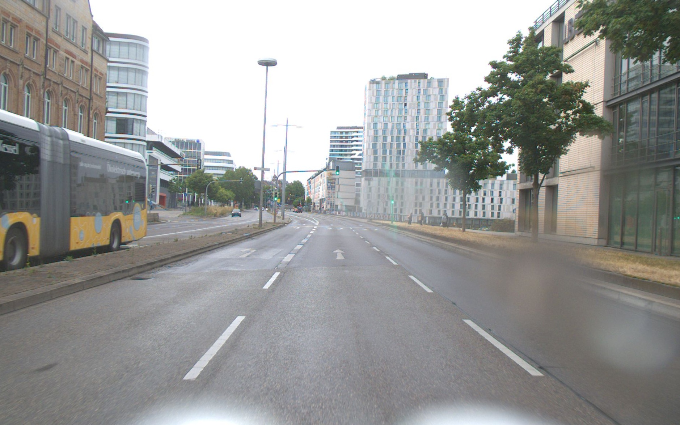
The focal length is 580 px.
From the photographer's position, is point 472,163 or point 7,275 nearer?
point 7,275

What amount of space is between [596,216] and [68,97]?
128ft

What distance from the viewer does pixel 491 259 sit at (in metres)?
19.3

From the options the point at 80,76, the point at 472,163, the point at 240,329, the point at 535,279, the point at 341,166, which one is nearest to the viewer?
the point at 240,329

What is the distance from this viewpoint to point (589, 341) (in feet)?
23.6

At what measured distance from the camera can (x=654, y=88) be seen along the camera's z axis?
2775cm

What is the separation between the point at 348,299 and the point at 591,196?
27.2 metres

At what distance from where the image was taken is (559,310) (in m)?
9.51

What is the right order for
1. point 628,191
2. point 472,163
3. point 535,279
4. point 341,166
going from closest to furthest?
point 535,279 → point 628,191 → point 472,163 → point 341,166

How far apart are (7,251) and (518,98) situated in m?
20.1

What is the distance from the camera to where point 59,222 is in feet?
48.0

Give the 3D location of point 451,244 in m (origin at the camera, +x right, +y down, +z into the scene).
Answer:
(4.96, 1.37, 25.84)

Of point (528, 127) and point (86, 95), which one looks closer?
point (528, 127)

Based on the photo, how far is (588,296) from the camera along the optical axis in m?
11.3

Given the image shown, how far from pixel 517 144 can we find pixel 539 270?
45.7ft

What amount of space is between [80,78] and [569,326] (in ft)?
157

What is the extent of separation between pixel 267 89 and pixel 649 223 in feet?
91.4

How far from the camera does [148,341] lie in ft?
22.4

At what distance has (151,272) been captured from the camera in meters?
14.2

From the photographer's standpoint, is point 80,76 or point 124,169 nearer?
point 124,169

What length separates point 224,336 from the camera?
7194 mm

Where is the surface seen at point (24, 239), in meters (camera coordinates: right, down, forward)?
(-6.95, 0.58, 12.98)

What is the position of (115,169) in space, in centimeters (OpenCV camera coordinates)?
(-704, -130, 1842)
